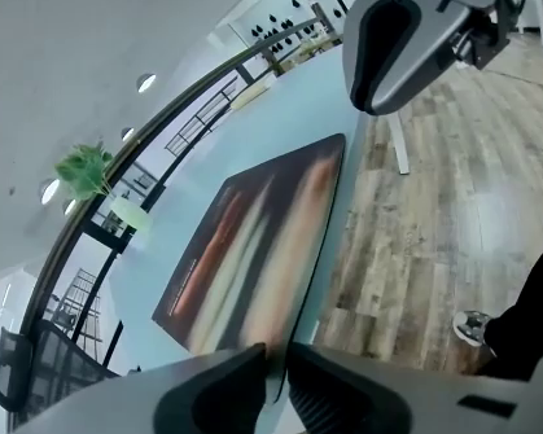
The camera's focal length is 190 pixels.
I want the one farther from the camera, the surface at <344, 268> or the surface at <436, 293>. Return JSON.
=> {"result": "surface at <344, 268>"}
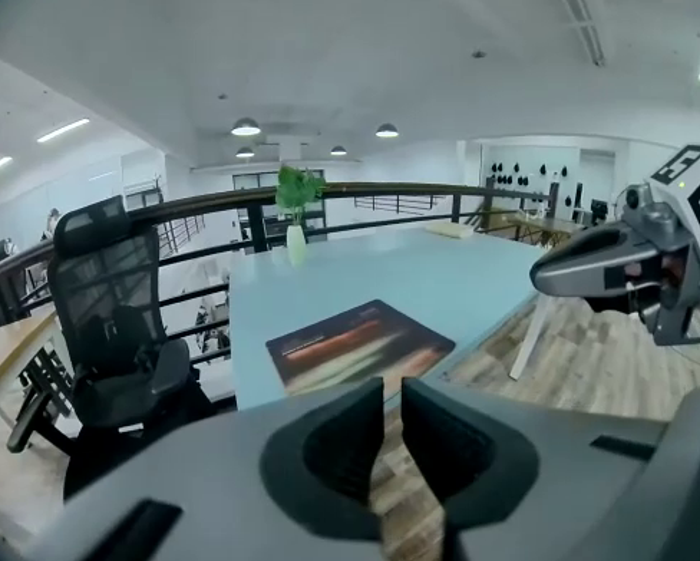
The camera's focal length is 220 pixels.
I want the one farther from the camera, the surface at <548, 228> or the surface at <326, 317>. Return JSON.
=> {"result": "surface at <548, 228>"}
